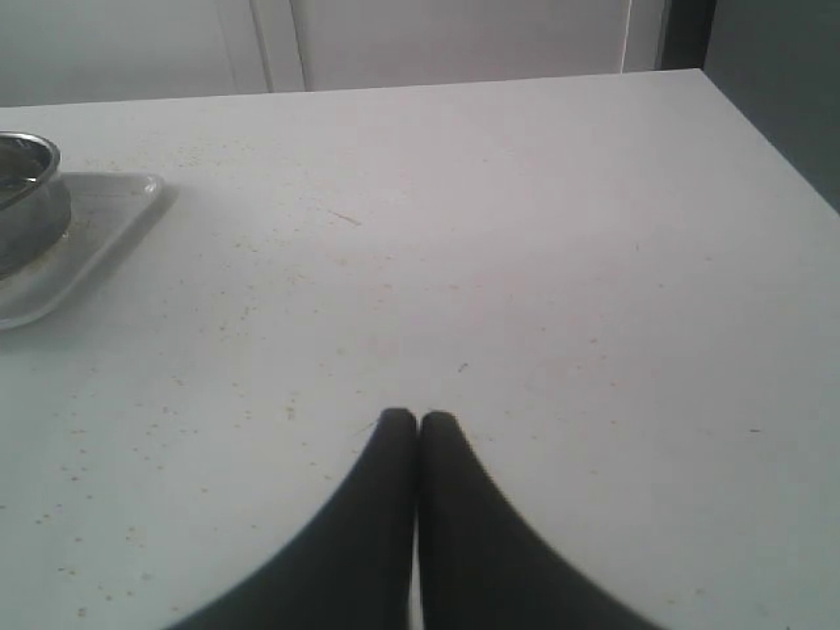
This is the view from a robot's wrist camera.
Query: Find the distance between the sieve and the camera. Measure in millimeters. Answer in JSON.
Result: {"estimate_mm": 435}
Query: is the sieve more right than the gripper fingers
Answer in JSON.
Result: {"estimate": false}
